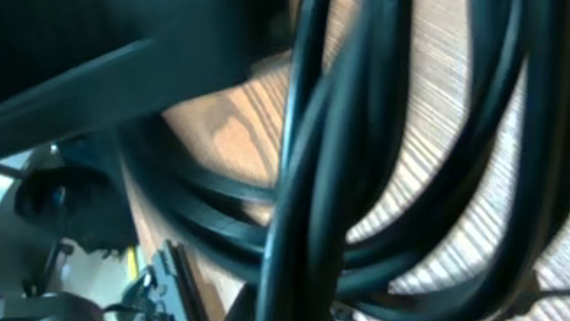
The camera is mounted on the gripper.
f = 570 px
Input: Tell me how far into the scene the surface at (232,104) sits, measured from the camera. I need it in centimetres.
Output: 57.0 centimetres
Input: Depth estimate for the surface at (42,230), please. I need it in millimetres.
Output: 2255 millimetres
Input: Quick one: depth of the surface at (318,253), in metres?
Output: 0.072 metres
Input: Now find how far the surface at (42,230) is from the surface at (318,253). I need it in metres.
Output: 2.394 metres
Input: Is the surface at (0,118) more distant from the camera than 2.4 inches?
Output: Yep
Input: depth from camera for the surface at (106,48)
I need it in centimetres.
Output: 7.1 centimetres
